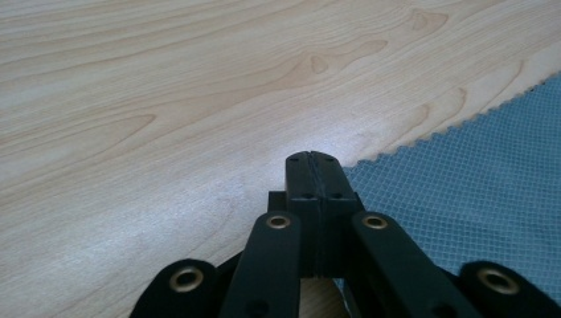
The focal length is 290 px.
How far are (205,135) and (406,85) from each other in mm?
132

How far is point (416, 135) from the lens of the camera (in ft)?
0.555

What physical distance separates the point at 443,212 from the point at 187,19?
0.633 feet

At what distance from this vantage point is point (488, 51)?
21.2cm

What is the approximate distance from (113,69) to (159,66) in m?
0.026

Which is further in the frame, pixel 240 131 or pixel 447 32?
pixel 447 32

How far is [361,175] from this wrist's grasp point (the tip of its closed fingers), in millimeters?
41

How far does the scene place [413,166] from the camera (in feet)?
0.484

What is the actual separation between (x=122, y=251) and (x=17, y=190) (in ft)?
0.192

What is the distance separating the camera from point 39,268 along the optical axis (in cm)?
11.8

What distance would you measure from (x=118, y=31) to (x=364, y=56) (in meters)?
0.162

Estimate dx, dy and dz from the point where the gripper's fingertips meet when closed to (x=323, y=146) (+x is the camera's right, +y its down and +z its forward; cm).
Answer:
(1.4, -1.5, 4.6)

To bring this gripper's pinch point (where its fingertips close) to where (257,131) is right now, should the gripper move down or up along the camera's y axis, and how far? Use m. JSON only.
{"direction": "up", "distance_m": 0.023}

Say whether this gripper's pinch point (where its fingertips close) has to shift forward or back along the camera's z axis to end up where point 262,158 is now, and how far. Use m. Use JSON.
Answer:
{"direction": "forward", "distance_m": 0.039}

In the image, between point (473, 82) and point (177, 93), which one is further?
point (473, 82)

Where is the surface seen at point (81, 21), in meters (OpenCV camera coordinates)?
(-0.128, -0.088, 0.182)

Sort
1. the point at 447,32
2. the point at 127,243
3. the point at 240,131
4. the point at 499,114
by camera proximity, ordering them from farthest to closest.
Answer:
the point at 447,32 → the point at 499,114 → the point at 240,131 → the point at 127,243

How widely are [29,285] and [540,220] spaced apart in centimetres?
23.8

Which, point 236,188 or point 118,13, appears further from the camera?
point 118,13

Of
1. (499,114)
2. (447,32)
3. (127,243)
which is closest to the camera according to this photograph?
(127,243)

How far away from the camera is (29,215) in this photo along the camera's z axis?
12.7 cm

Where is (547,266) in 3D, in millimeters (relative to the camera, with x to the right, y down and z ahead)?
(119, 48, 128)

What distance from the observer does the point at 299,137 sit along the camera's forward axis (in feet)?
0.526

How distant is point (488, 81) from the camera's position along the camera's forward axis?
197 mm

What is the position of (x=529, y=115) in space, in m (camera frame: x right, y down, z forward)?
(0.162, -0.028, 0.185)

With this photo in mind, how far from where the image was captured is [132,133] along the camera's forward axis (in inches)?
5.94

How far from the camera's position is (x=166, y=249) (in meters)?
0.126
